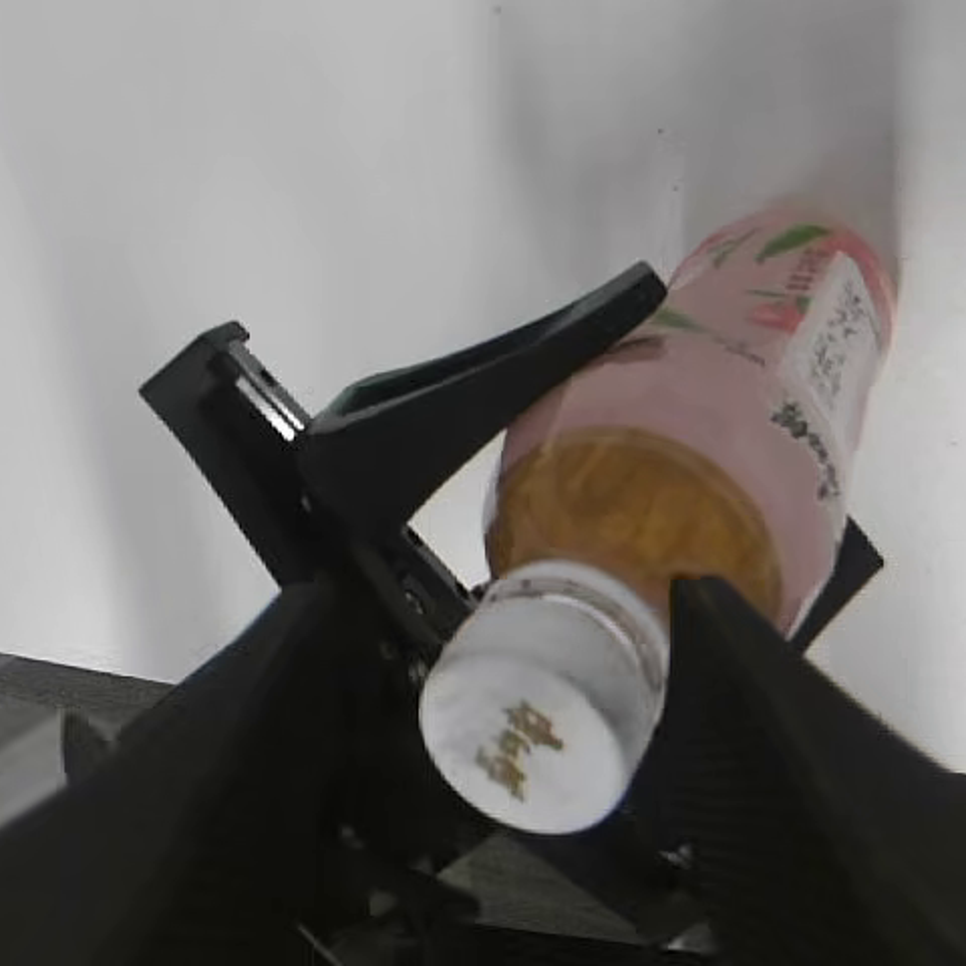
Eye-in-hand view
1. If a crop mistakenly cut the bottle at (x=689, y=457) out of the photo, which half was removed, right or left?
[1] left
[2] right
[2] right
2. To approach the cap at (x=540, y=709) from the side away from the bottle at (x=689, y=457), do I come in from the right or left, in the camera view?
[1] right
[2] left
[2] left
